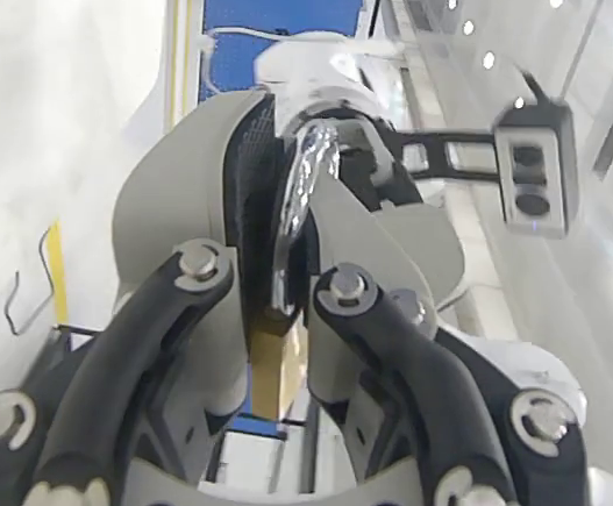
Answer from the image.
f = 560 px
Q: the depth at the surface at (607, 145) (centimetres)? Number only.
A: 851.0
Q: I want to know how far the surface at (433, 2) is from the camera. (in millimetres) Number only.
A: 10609
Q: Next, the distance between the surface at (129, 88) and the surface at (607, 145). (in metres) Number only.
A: 9.402
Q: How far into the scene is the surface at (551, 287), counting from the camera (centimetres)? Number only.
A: 860.2
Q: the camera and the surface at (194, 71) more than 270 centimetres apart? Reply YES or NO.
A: YES
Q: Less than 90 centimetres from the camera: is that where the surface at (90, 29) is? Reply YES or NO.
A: YES
